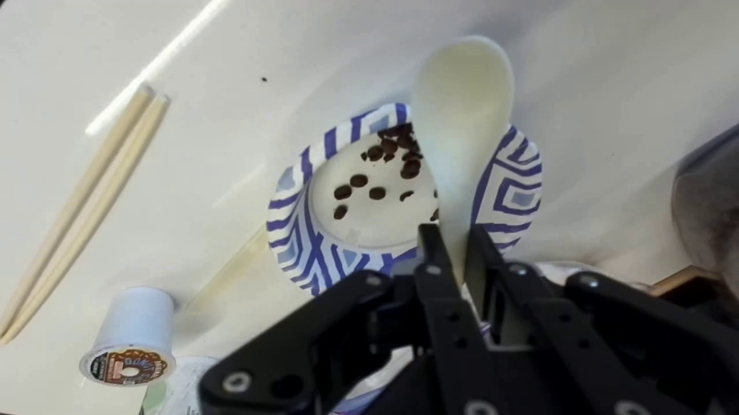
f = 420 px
The vector from the emptier bowl at pixel (x=302, y=248) to the surface at (x=498, y=240) has a length of 12.1cm.
Along the camera's viewing axis, the emptier bowl at pixel (x=302, y=248) is 23.7cm out.
Of the surface at (x=348, y=217) and the surface at (x=485, y=259), the lower depth value goes to the surface at (x=485, y=259).
Between the surface at (x=375, y=138) and the surface at (x=685, y=257), the distance is 32.8cm.
The actual distance between the surface at (x=485, y=259) and the surface at (x=348, y=217) is close to 13.5cm.
As far as I can tell, the surface at (x=375, y=138) is 22.8cm from the camera.
Measured in 3D, the distance from the surface at (x=682, y=274) to the surface at (x=62, y=83) is 49.5cm.
For the surface at (x=682, y=274) versus the surface at (x=62, y=83), closer to the camera is the surface at (x=62, y=83).
